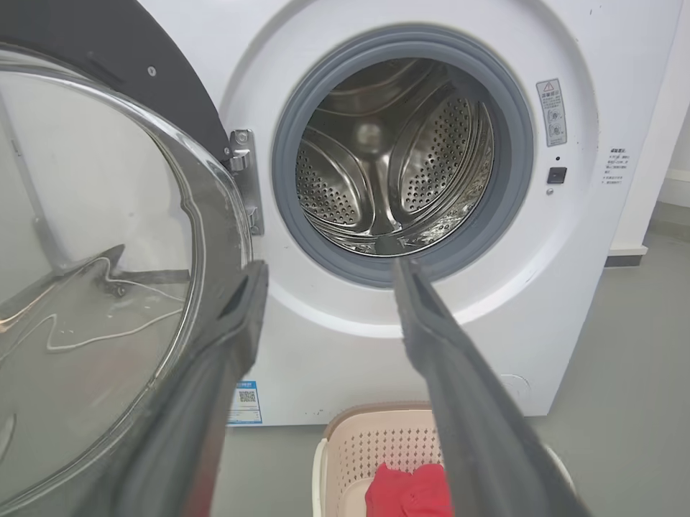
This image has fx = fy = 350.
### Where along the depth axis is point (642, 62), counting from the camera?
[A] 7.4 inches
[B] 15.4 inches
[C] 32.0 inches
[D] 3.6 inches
[B]

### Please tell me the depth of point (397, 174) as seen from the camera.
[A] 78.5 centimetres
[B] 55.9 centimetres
[A]

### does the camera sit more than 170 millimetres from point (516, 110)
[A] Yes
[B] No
[A]

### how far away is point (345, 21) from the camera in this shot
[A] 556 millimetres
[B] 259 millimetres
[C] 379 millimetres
[C]

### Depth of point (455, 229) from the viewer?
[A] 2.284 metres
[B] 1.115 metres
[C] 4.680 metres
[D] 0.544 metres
[D]

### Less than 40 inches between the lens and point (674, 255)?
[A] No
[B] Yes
[A]

